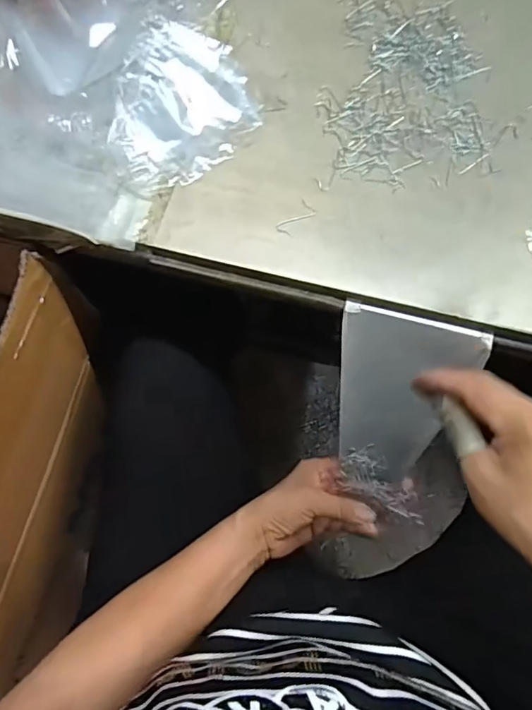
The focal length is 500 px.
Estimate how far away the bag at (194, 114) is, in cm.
43.9
